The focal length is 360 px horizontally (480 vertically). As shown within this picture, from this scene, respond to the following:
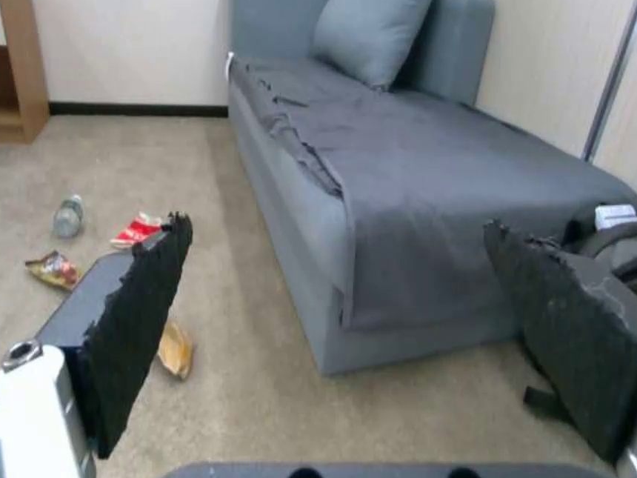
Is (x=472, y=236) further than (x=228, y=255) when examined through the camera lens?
No

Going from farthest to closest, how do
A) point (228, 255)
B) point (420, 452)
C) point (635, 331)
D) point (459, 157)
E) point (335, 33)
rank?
point (335, 33), point (228, 255), point (459, 157), point (420, 452), point (635, 331)

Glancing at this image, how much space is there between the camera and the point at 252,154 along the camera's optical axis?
1207 millimetres

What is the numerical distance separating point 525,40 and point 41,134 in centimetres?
183.7

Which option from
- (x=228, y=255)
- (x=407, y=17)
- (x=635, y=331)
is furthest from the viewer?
(x=407, y=17)

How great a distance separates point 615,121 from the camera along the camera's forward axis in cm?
90.5

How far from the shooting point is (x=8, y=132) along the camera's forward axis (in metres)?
1.35

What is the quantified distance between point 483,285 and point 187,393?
1.952ft

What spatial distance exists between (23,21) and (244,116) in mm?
969

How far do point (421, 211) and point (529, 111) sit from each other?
0.75m

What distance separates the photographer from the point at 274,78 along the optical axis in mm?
1183

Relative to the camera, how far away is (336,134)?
2.753ft

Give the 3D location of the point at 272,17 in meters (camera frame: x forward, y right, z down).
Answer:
(1.684, -0.217, -0.788)

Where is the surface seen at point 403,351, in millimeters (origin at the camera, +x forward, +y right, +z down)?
(785, 182, 182)

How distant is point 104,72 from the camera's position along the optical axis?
1662mm

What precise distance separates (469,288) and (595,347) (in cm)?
67.1

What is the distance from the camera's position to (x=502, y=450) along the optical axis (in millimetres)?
683

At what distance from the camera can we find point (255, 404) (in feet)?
2.24

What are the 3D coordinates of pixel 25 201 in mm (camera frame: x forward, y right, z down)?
(1072, -896, -85)

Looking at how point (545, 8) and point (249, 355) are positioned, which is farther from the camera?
point (545, 8)

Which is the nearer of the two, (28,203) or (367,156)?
(367,156)

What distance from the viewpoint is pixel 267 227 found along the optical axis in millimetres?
1101

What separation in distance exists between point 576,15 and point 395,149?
2.103 feet
